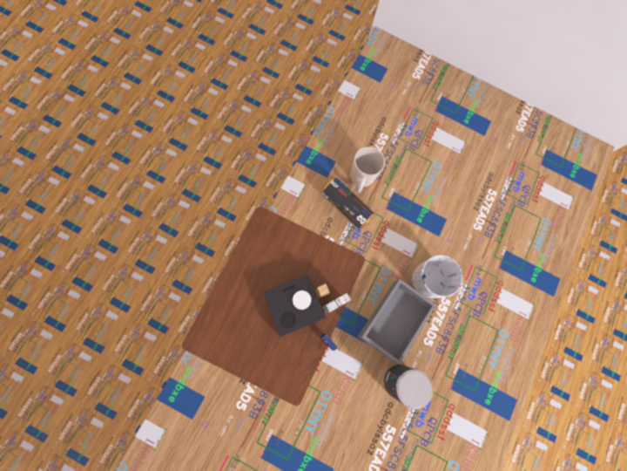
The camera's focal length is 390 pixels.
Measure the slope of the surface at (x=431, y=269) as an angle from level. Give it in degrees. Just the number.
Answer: 1
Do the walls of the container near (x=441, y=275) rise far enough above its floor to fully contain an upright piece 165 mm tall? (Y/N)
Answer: N
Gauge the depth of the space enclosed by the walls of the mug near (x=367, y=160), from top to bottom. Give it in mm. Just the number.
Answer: 82
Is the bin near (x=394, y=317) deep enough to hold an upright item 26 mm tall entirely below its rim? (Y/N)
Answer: Y
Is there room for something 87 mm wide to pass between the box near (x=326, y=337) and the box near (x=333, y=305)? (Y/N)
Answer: N
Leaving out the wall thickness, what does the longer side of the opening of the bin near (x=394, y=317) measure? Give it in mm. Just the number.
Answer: 143
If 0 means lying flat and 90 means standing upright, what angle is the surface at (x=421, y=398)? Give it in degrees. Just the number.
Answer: 0
